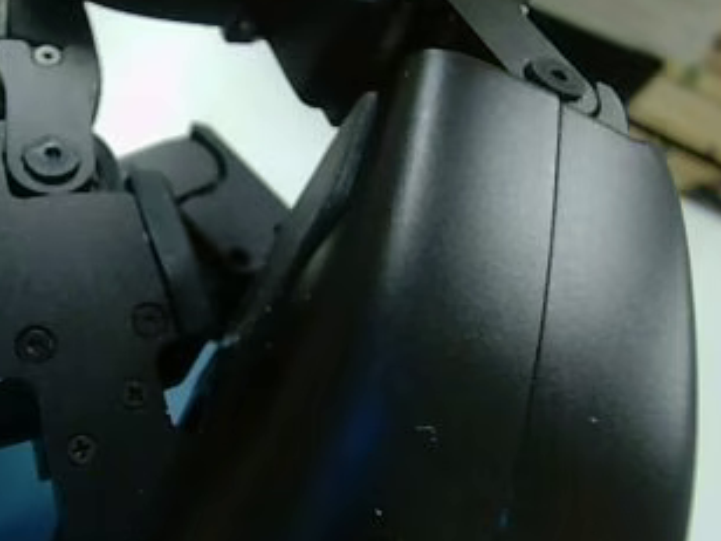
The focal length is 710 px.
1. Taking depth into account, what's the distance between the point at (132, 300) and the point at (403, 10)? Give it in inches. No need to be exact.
About 2 inches
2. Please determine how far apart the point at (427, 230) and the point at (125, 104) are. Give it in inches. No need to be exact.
About 10 inches
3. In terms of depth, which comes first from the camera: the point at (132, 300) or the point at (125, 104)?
The point at (132, 300)
